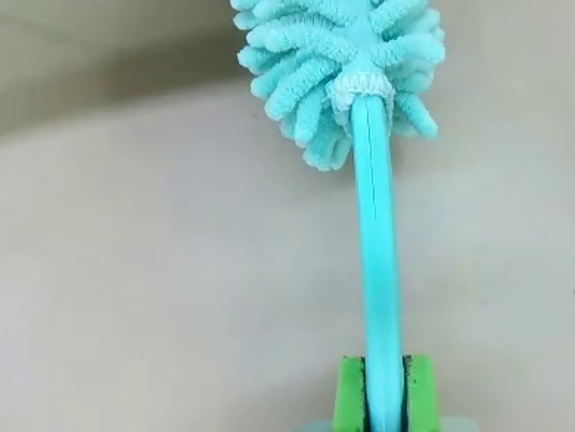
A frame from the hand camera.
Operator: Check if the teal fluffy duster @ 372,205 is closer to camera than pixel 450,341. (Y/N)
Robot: Y
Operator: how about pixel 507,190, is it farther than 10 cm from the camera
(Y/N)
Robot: Y
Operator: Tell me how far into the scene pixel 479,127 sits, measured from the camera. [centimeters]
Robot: The depth is 26.1 cm.
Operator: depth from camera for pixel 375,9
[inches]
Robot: Pixel 375,9 sits about 5.6 in away.
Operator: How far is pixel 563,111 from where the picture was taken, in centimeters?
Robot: Looks like 25.5 cm.
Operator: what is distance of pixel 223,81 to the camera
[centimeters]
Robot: Roughly 28.4 cm.
